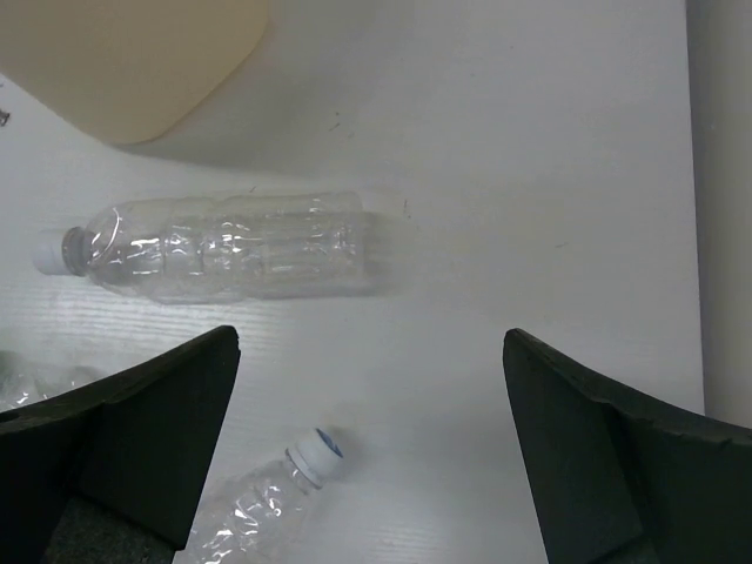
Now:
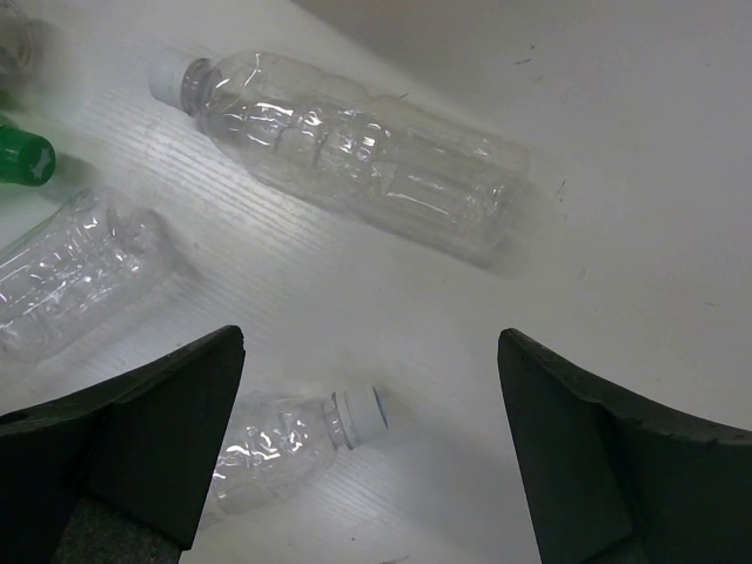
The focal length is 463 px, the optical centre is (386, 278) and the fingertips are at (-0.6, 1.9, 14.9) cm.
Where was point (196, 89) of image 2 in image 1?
[76, 253]
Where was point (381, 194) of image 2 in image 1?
[266, 272]
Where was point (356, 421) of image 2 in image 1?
[312, 463]
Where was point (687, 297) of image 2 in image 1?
[543, 249]
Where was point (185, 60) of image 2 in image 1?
[59, 235]
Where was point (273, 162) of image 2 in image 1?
[166, 284]
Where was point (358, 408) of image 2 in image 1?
[310, 451]
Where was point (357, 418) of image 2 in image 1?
[312, 460]
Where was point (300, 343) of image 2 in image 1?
[246, 421]
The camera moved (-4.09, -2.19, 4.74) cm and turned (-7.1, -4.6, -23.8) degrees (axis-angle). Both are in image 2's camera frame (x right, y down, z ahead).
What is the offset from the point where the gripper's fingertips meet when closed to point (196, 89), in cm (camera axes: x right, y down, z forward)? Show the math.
Same point in image 1: (76, 253)
Lens distortion: small, but the point shifts too little to triangulate reliably
Depth ≈ 25.0 cm
Right of the camera ≈ -10.4 cm
Down from the camera ≈ -10.3 cm
Offset = (right, down, depth) − fingertips = (-10.4, -10.3, 25.0) − (-0.6, 1.9, 14.9) = (-9.8, -12.2, 10.1) cm
If I closed now, would that point be between the fingertips? no
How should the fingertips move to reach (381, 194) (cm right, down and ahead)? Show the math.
Same point in image 1: (266, 272)
Lens distortion: small
Corrected for the turn = (266, 272) rotated by (7.1, 4.6, 23.8) degrees = (327, 176)
Shift in x = 327 − 381 = -54 px
Pixels from centre = 327 − 386 = -59 px
Depth = (focal length × move right − pixels from centre × move ahead) / shift = (463 × (-4.09) − (-59) × 4.74) / (-54) = (-1893.67 − (-279.66)) / (-54) = -1614.01 / (-54) = 29.9 cm
Right of the camera = (x − centre x) × depth / focal length = (381 − 386) × 29.9 / 463 = -0.3 cm
Down from the camera = (y − centre y) × depth / focal length = (194 − 278) × 29.9 / 463 = -5.4 cm
Offset = (right, down, depth) − fingertips = (-0.3, -5.4, 29.9) − (-0.6, 1.9, 14.9) = (0.3, -7.3, 15.0) cm
If I closed now, would that point be between the fingertips? no
